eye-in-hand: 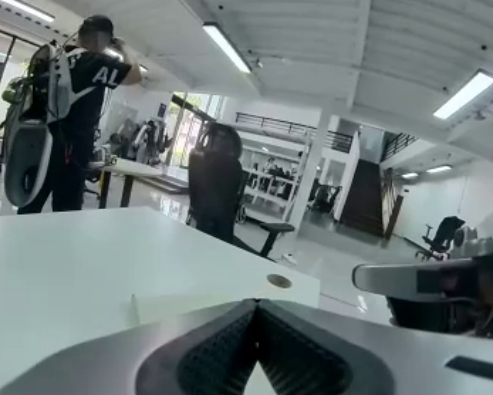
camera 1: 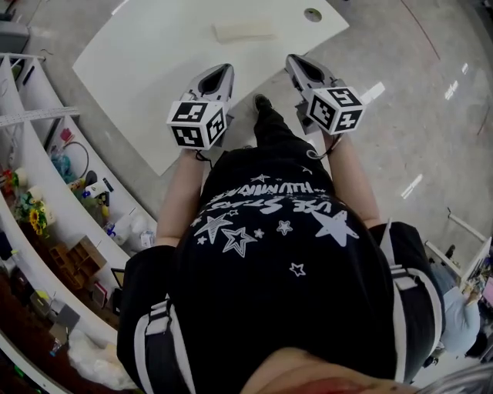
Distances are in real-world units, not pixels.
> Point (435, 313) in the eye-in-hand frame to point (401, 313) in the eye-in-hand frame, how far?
0.1 ft.
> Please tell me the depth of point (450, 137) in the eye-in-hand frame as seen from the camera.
9.5 ft.
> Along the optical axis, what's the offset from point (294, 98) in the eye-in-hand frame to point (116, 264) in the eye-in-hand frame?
-11.7 ft.
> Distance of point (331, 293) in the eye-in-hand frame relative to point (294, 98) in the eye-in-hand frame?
11.4 ft.
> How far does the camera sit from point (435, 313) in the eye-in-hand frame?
0.4 ft.
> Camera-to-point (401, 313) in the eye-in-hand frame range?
0.5 ft.
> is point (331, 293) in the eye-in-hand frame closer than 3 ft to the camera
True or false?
False.
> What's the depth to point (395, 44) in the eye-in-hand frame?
5.8 ft.
